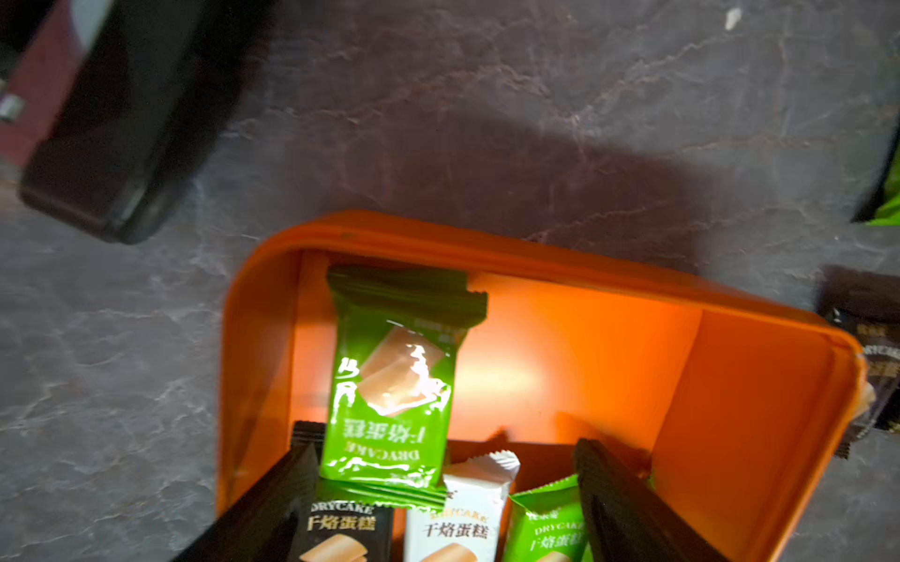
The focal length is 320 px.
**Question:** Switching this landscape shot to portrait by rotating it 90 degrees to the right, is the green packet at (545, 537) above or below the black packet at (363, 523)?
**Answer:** Below

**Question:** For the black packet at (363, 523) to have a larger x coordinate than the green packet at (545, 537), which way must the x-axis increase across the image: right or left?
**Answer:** Left

